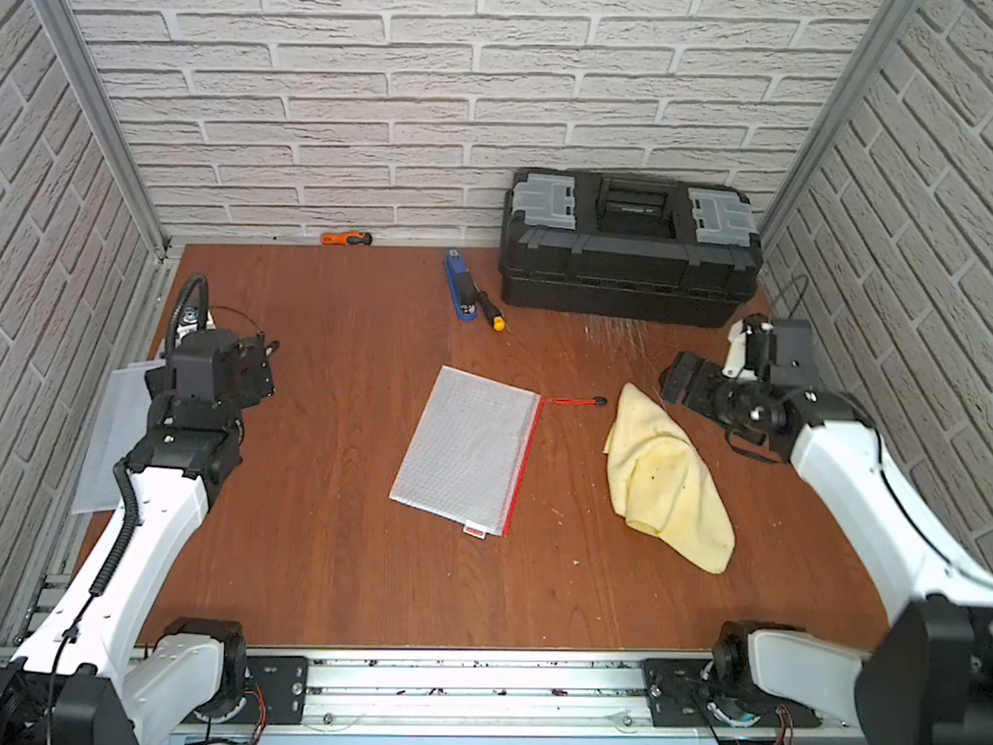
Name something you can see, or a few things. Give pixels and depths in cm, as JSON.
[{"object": "black plastic toolbox", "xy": [618, 251], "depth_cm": 99.6}, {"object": "blue tool", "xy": [464, 294], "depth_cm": 108.9}, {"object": "black yellow screwdriver", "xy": [489, 309], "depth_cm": 111.4}]
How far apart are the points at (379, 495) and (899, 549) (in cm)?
62.2
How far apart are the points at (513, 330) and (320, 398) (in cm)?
35.2
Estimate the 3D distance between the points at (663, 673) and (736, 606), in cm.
14.0
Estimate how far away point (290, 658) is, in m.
0.774
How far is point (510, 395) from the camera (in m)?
1.005
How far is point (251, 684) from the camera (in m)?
0.754
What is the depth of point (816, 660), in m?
0.554
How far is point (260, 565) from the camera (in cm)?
85.1
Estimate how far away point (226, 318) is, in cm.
112.4
